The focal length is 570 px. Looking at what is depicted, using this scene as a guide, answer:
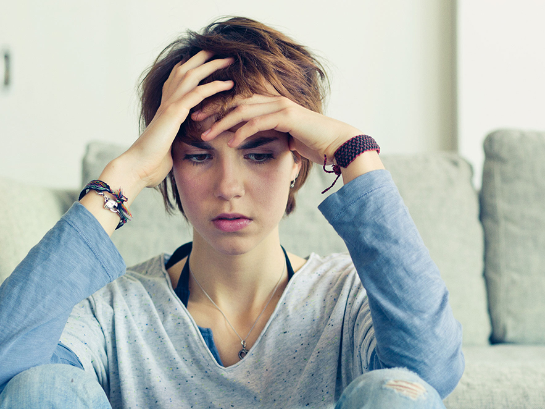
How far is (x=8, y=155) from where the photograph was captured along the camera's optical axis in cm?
211

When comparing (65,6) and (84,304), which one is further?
(65,6)

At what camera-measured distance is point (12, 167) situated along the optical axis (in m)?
2.11

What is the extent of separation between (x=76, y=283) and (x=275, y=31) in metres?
0.51

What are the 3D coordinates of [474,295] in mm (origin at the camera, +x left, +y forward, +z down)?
(-499, 1379, 223)

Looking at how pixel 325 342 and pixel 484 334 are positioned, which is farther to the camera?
pixel 484 334

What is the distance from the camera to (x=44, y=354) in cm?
73

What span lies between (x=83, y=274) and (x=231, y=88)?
340 mm

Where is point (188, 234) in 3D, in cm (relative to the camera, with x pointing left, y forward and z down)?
(21, 140, 7)

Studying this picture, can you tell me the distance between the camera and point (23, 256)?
105cm

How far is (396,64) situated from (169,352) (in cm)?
145

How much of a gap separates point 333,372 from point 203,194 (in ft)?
1.10

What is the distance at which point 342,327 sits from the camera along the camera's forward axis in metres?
0.88

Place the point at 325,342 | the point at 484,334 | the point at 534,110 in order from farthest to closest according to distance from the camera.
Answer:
the point at 534,110, the point at 484,334, the point at 325,342

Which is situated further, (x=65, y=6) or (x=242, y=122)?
(x=65, y=6)

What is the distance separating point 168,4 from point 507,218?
139cm

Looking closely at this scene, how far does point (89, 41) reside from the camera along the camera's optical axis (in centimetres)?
211

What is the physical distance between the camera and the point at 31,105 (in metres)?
2.12

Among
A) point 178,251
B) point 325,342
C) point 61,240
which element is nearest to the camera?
point 61,240

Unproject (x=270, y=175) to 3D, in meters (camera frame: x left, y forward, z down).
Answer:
(0.00, 0.85, -0.04)

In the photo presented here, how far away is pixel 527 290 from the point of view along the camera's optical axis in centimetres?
137

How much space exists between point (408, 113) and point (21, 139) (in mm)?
1411

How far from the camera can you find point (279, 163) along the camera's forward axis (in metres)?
0.86
